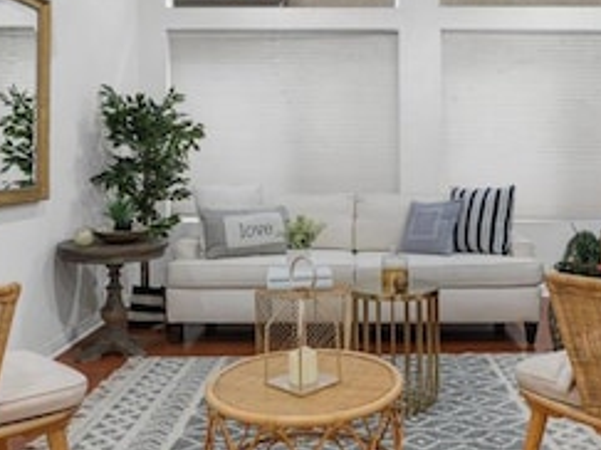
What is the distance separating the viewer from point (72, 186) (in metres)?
4.25

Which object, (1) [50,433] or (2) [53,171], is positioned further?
(2) [53,171]

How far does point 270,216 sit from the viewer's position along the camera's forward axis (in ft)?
15.2

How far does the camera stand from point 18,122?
11.6 ft

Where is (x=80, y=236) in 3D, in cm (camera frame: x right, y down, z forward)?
(-116, 4, 406)

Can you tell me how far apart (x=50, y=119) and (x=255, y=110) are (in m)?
1.87

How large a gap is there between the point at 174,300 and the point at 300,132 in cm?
172

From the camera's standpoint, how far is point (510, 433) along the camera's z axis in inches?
115

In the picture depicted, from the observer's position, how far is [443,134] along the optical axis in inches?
212

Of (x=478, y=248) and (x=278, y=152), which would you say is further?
(x=278, y=152)

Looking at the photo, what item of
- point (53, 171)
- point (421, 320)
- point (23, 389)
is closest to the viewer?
point (23, 389)

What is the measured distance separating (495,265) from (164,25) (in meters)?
2.95

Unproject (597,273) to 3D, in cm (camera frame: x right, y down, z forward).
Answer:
(101, 16, 247)

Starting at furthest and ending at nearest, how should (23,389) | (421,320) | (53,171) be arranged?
(53,171) → (421,320) → (23,389)

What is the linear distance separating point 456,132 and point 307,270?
3.30 metres

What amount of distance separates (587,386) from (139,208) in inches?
123

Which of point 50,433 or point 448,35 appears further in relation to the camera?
point 448,35

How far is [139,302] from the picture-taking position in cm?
470

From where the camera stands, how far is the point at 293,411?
181cm

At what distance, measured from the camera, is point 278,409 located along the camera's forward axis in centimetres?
183

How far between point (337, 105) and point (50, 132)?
222 centimetres

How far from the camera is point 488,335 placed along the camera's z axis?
14.6 ft

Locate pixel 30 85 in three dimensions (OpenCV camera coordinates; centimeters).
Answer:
(-129, -69, 362)
